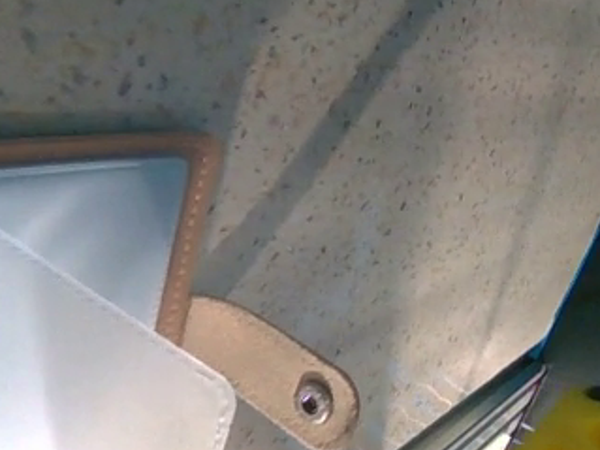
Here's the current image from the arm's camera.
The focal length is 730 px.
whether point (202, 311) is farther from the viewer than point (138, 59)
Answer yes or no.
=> yes
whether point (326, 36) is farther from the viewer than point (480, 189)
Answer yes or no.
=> no
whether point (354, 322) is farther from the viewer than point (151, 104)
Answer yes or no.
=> yes
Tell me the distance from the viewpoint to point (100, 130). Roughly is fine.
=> Close to 135 millimetres.
